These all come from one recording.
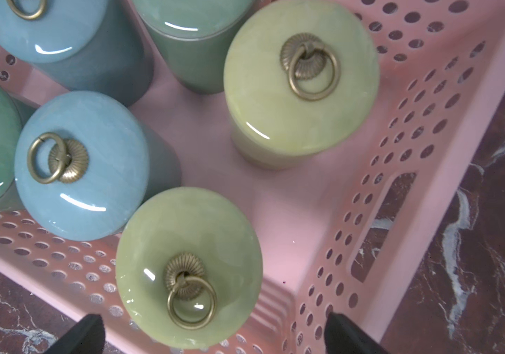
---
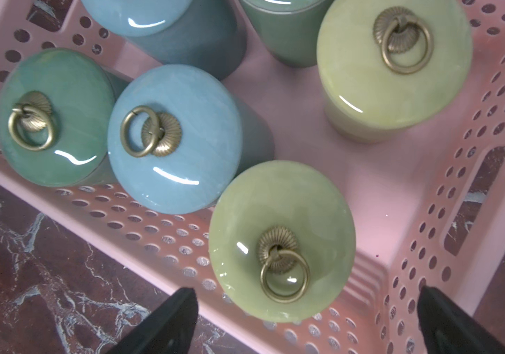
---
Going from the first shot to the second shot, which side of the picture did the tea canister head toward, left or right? right
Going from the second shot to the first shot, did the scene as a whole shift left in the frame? yes
